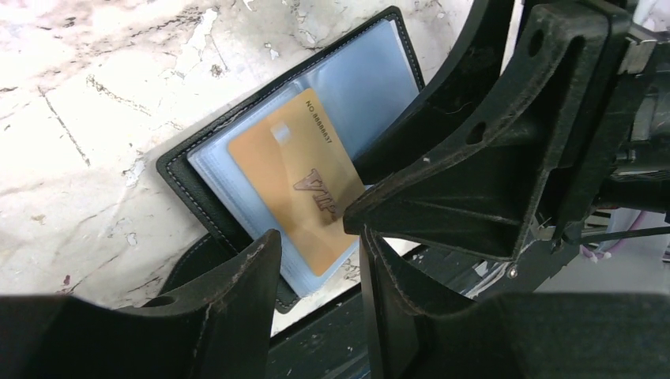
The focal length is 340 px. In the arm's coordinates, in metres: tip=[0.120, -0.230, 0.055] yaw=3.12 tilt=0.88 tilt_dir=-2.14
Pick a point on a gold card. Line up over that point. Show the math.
Gold card: at (289, 154)
Going straight down, the gripper lands at: (289, 221)
Gap right in the image ~ 0.000 m
Gap up in the image ~ 0.034 m
Image right, in the arm's axes = (cos(yaw), sin(yaw)) = (cos(3.12), sin(3.12)) = (-1.000, 0.022)
Image up, in the arm's axes = (-sin(yaw), cos(yaw)) = (-0.022, -1.000)
Move = gap right * image right + gap up * image up = 0.000 * (-1.000, 0.022) + 0.034 * (-0.022, -1.000) = (-0.001, -0.034) m
New position = tip + move = (0.120, -0.230) + (-0.001, -0.034) = (0.119, -0.264) m
Length of the move = sqrt((-0.001)**2 + (-0.034)**2) = 0.034 m
Lined up already (within 0.02 m)? 0.034 >= 0.02, so no
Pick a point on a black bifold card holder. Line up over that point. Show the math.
Black bifold card holder: at (361, 74)
Going straight down, the gripper lands at: (289, 221)
Gap right in the image ~ 0.045 m
Gap up in the image ~ 0.078 m
Image right, in the arm's axes = (cos(yaw), sin(yaw)) = (cos(3.12), sin(3.12)) = (-1.000, 0.022)
Image up, in the arm's axes = (-sin(yaw), cos(yaw)) = (-0.022, -1.000)
Move = gap right * image right + gap up * image up = 0.045 * (-1.000, 0.022) + 0.078 * (-0.022, -1.000) = (-0.047, -0.077) m
New position = tip + move = (0.120, -0.230) + (-0.047, -0.077) = (0.073, -0.307) m
Length of the move = sqrt((-0.047)**2 + (-0.077)**2) = 0.090 m
Lined up already (within 0.02 m)? 0.090 >= 0.02, so no
